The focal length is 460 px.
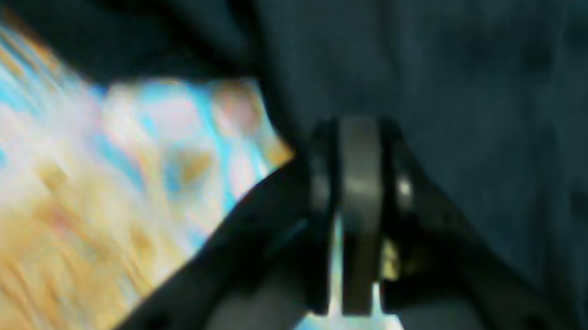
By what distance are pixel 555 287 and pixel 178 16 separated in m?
0.16

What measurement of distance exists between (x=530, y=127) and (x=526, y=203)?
0.03m

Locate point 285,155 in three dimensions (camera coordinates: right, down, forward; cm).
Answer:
(-0.2, -0.3, 15.8)

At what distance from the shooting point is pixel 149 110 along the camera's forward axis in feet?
0.53

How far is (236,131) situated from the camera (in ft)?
0.52

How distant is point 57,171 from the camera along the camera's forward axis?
0.16m

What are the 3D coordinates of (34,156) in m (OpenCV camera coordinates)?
(-0.084, -0.003, 0.163)

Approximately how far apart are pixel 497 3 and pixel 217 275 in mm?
141

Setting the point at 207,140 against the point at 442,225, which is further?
the point at 207,140

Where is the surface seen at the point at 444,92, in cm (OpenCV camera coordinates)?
(5.4, -2.6, 15.8)

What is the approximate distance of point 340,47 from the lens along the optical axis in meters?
0.16

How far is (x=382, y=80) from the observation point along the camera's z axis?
157 millimetres

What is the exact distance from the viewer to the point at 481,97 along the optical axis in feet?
0.52

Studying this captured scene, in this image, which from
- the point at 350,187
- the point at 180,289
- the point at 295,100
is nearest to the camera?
the point at 180,289

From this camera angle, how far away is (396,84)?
157 millimetres

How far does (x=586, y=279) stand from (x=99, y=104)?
0.18 metres

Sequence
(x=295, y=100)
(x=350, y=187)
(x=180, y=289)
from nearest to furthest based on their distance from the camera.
(x=180, y=289) < (x=350, y=187) < (x=295, y=100)

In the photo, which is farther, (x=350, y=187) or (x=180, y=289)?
(x=350, y=187)

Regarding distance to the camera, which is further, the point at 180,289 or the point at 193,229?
the point at 193,229

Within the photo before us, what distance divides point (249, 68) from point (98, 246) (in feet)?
0.25

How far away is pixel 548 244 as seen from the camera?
149mm

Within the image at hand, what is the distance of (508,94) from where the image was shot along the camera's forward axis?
15.8cm

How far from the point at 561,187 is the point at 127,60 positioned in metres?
0.16
